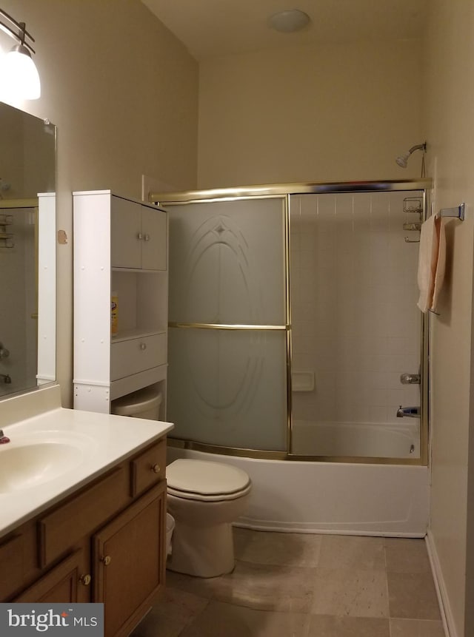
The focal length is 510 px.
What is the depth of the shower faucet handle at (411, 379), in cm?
272.7
